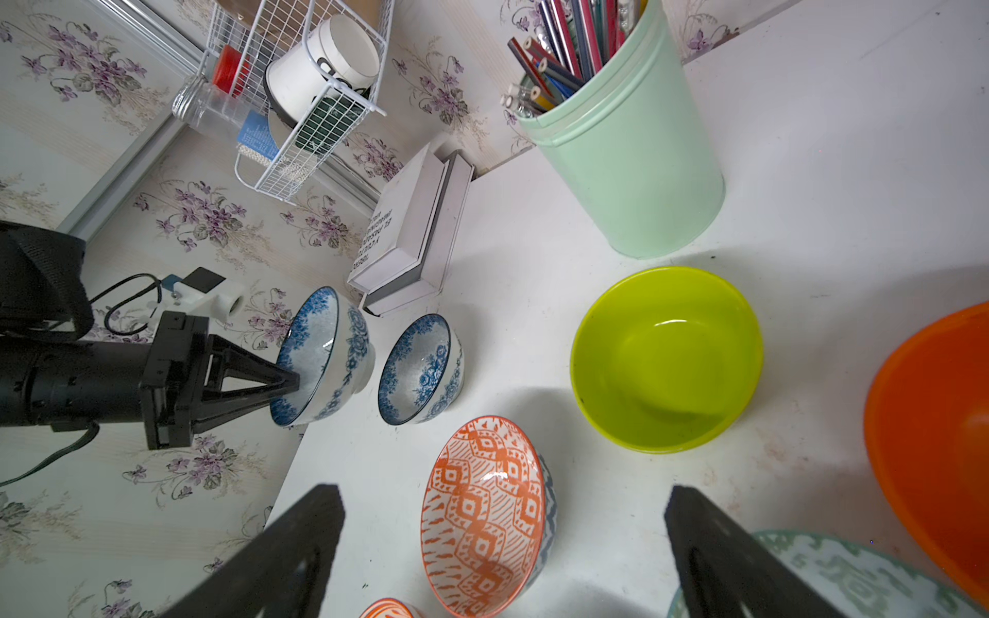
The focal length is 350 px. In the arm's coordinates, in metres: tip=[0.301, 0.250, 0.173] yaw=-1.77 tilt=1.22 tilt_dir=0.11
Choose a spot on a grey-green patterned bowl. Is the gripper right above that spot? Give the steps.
Grey-green patterned bowl: pixel (863, 582)
Spot straight below the gripper: (690, 548)
Gap right in the image ≈ 0.068 m
Gap up in the image ≈ -0.015 m
Image right, in the arm's axes = (cos(yaw), sin(yaw)) = (cos(-1.77), sin(-1.77)) = (-0.198, -0.980)
Image up, in the arm's axes = (-sin(yaw), cos(yaw)) = (0.980, -0.198)
Move = gap right × image right + gap up × image up = 0.068 × (-0.198, -0.980) + (-0.015) × (0.980, -0.198) = (-0.028, -0.064) m
New position = tip + move = (0.301, 0.250) + (-0.028, -0.064) = (0.273, 0.186) m
Length of the move = √((-0.028)² + (-0.064)²) = 0.070 m
Lined up (within 0.02 m)? 0.070 ≥ 0.02, so no
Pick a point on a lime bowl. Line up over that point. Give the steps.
Lime bowl: pixel (667, 342)
Spot straight below the gripper: (690, 548)
Gap right in the image ≈ 0.023 m, after correcting for the viewing angle (in raw pixels, the point is left of the landing spot)
Gap up in the image ≈ 0.114 m
Image right, in the arm's axes = (cos(yaw), sin(yaw)) = (cos(-1.77), sin(-1.77)) = (-0.198, -0.980)
Image up, in the arm's axes = (-sin(yaw), cos(yaw)) = (0.980, -0.198)
Move = gap right × image right + gap up × image up = 0.023 × (-0.198, -0.980) + 0.114 × (0.980, -0.198) = (0.107, -0.045) m
New position = tip + move = (0.301, 0.250) + (0.107, -0.045) = (0.408, 0.205) m
Length of the move = √(0.107² + (-0.045)²) = 0.116 m
Lined up already (within 0.02 m)? 0.116 ≥ 0.02, so no
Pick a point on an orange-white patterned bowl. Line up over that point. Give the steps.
Orange-white patterned bowl: pixel (489, 503)
Spot straight below the gripper: (690, 548)
Gap right in the image ≈ -0.142 m
Gap up in the image ≈ 0.035 m
Image right, in the arm's axes = (cos(yaw), sin(yaw)) = (cos(-1.77), sin(-1.77)) = (-0.198, -0.980)
Image up, in the arm's axes = (-sin(yaw), cos(yaw)) = (0.980, -0.198)
Move = gap right × image right + gap up × image up = -0.142 × (-0.198, -0.980) + 0.035 × (0.980, -0.198) = (0.062, 0.132) m
New position = tip + move = (0.301, 0.250) + (0.062, 0.132) = (0.363, 0.382) m
Length of the move = √(0.062² + 0.132²) = 0.146 m
Lined up already (within 0.02 m)? 0.146 ≥ 0.02, so no
